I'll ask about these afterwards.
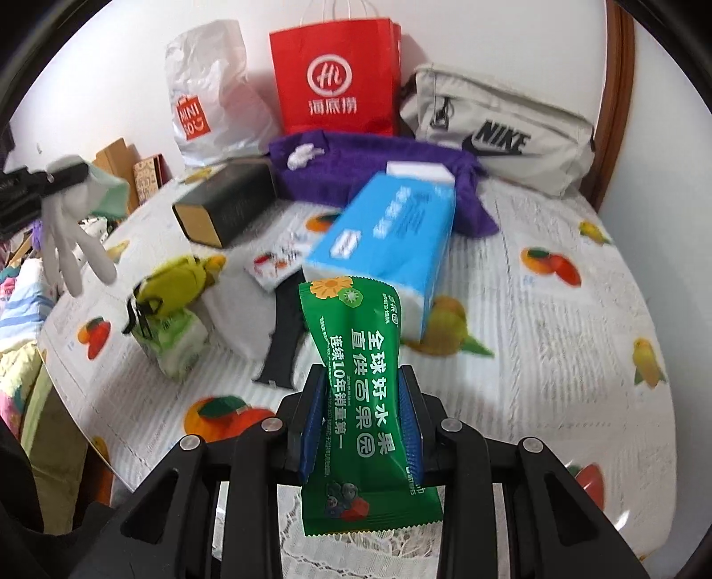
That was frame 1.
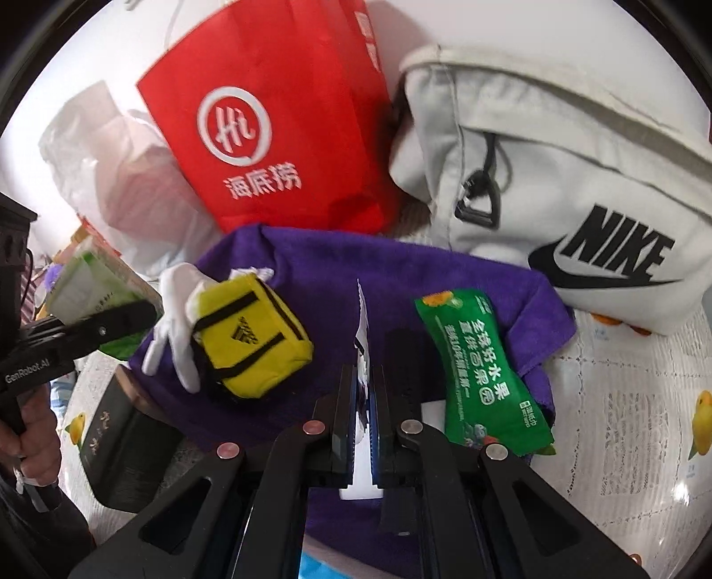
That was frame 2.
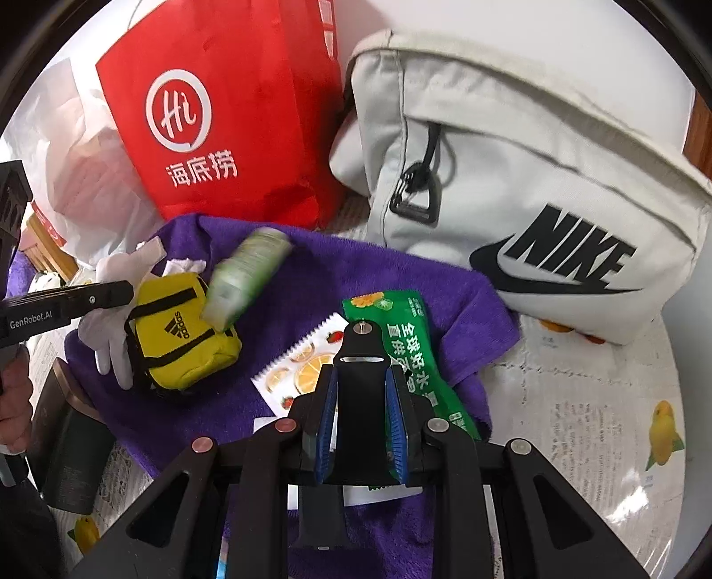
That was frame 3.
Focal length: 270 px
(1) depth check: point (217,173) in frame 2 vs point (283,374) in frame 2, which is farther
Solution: point (217,173) in frame 2
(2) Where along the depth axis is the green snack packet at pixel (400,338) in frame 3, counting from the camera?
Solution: ~0.155 metres
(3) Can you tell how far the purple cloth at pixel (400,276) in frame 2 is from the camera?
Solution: ~0.224 metres
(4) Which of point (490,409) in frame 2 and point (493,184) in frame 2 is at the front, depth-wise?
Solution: point (490,409) in frame 2
